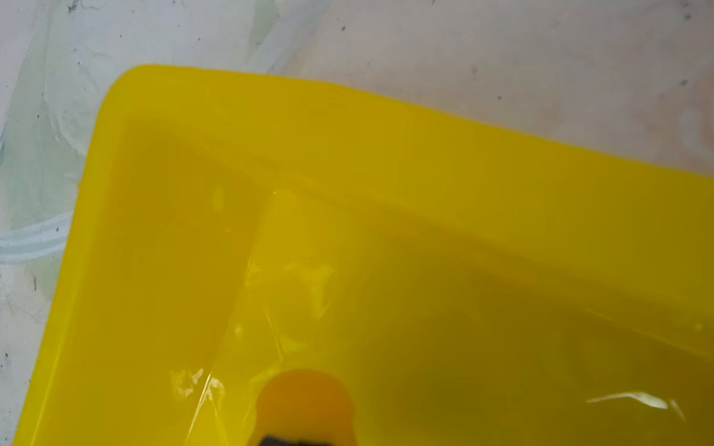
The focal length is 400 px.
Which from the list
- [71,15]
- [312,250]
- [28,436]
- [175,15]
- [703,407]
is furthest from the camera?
[71,15]

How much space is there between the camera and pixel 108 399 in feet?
0.350

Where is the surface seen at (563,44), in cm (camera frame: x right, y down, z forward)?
(6.0, -4.9, 13.7)

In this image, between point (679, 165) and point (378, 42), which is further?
point (378, 42)

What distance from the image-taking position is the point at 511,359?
0.411ft

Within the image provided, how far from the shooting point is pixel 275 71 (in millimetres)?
168

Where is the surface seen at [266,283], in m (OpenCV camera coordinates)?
(-0.036, 0.022, 0.151)

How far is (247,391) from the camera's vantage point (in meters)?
0.148

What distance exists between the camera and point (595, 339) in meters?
0.120

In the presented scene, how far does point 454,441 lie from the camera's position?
0.127m

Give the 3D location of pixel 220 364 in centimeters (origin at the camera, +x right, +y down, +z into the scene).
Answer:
(-5.6, 5.4, 15.2)

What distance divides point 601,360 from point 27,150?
0.954 feet

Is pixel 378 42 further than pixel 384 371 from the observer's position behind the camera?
Yes

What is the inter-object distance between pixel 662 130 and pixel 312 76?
0.111m

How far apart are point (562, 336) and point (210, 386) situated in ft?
0.413

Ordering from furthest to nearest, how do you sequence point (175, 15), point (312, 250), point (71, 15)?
1. point (71, 15)
2. point (175, 15)
3. point (312, 250)

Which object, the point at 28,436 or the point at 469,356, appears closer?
the point at 28,436

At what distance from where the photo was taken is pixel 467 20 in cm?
14.7

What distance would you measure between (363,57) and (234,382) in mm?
127

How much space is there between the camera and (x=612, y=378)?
0.118 meters

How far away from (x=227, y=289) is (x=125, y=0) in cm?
15.9

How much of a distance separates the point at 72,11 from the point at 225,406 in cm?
22.0

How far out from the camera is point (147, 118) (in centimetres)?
9.0
